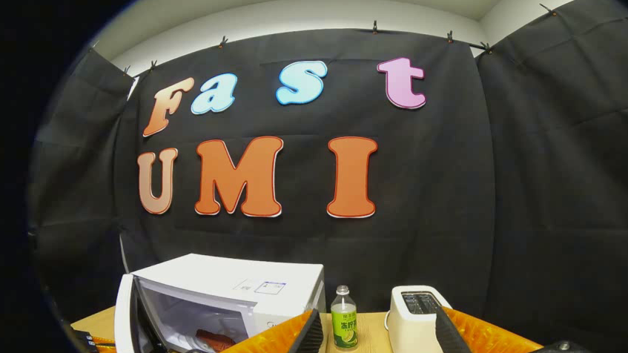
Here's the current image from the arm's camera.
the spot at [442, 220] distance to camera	73.2 cm
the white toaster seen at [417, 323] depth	34.7 cm
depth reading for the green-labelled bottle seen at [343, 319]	44.6 cm
